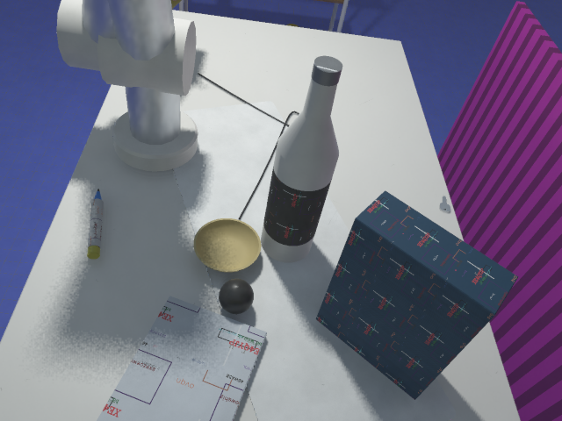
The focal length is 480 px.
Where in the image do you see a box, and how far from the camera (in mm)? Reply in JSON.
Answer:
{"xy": [410, 293], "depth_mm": 485}

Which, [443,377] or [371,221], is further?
[443,377]

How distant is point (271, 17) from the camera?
2515 mm

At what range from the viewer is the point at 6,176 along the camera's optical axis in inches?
60.90

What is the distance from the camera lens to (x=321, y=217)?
758mm

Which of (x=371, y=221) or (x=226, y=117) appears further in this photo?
(x=226, y=117)

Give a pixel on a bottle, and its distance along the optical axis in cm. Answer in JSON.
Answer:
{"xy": [303, 169], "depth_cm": 55.3}

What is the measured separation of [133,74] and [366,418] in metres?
0.535

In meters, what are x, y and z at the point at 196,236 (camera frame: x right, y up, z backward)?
(-0.119, -0.036, -0.669)

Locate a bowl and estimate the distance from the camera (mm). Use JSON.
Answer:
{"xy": [226, 245], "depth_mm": 690}

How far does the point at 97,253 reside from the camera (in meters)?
0.643

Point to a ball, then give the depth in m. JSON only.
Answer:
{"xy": [236, 296], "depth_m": 0.593}

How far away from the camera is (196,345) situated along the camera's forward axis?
1.885 ft

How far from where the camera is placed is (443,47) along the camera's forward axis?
8.401 ft

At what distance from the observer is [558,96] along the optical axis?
3.099 feet

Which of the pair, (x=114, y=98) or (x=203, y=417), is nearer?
(x=203, y=417)

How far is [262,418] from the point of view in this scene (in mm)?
540

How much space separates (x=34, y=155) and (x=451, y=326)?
1562 millimetres

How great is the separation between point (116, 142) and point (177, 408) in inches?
16.90

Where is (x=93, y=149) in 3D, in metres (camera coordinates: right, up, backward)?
(-0.311, 0.101, -0.791)

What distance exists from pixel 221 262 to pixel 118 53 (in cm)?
31.4
